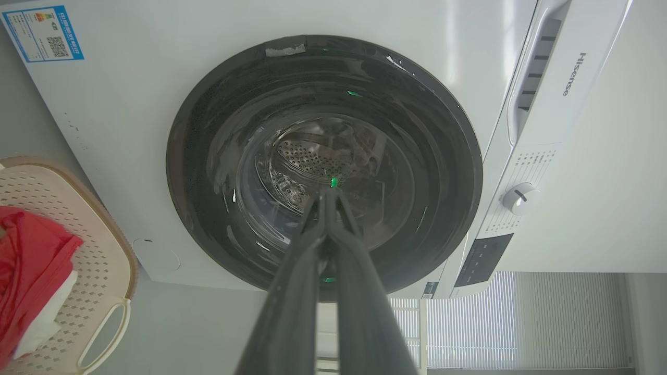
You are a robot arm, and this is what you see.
Query: What is the depth value of pixel [290, 127] in cm? Roughly is fine.
Result: 43 cm
Query: What is the depth value of pixel [129, 169] in cm? Roughly is fine.
Result: 46 cm
Query: What is the depth value of pixel [152, 64] in cm? Roughly is fine.
Result: 35 cm
Query: What is the depth value of pixel [319, 116] in cm? Roughly is fine.
Result: 38 cm
